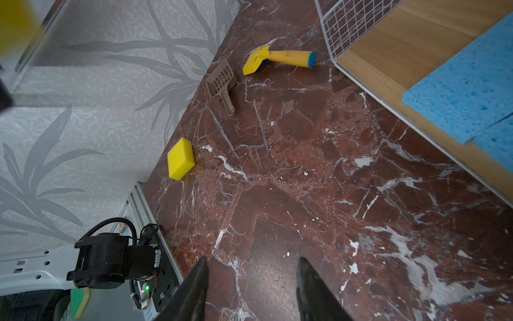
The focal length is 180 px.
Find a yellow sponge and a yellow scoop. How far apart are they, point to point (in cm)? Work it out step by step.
Yellow sponge: pixel (180, 158), depth ≈ 46.9 cm
Yellow scoop: pixel (296, 58), depth ≈ 34.4 cm
Offset in the image plane ≈ 32.2 cm
Depth offset = 46.9 - 34.4 = 12.5 cm
Straight-line distance = sqrt(offset in the image plane^2 + depth offset^2) = sqrt(32.2^2 + 12.5^2) = 34.5 cm
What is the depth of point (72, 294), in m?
0.617
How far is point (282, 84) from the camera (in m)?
0.379
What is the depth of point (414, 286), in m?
0.179
